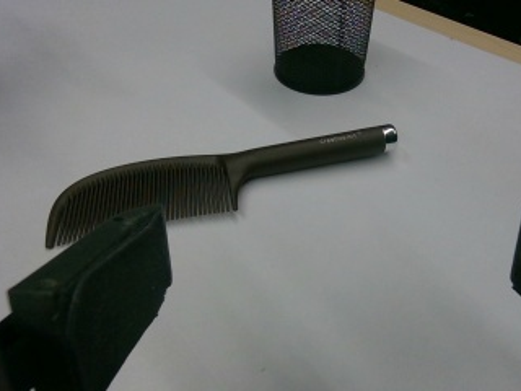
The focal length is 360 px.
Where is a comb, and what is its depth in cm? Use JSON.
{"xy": [209, 178], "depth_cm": 21.8}
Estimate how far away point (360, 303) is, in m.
0.177
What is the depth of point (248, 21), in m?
0.396
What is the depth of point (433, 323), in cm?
17.2
